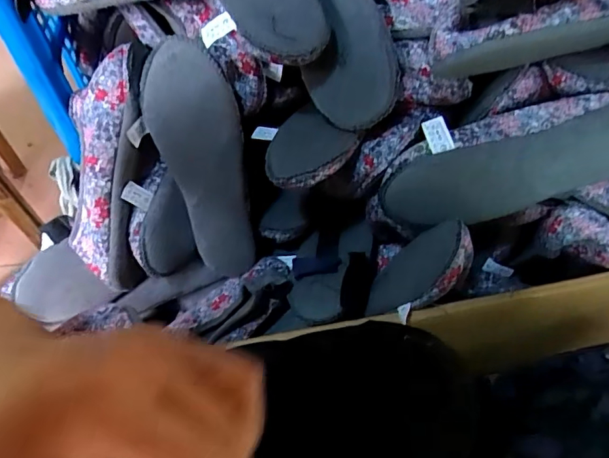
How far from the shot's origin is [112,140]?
0.475 metres

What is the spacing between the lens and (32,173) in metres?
0.961

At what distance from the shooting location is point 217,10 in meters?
0.437

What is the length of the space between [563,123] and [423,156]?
12.4 centimetres

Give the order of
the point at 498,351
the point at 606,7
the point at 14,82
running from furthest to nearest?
the point at 14,82
the point at 498,351
the point at 606,7

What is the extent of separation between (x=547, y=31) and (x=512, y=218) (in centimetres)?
19.5

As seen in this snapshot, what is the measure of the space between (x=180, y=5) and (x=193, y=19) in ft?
0.059

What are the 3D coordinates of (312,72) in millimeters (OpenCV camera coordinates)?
(7, -152, 479)

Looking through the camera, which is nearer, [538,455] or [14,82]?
[538,455]

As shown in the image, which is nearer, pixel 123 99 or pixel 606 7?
pixel 606 7

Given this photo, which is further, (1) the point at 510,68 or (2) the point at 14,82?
(2) the point at 14,82

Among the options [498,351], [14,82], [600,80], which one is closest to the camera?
[600,80]

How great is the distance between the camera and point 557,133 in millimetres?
436

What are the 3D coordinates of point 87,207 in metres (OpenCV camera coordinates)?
(-0.221, -0.022, 0.499)

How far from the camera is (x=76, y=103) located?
523 millimetres

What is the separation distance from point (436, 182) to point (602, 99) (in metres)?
0.155

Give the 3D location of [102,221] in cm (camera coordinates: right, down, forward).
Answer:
(-20.6, -0.8, 49.8)

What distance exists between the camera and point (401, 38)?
19.11 inches

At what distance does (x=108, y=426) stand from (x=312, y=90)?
1.236ft

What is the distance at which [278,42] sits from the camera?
0.408 metres

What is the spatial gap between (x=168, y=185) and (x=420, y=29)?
0.304m

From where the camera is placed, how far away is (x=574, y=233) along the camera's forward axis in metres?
0.489

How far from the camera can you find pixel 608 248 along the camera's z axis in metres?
0.478
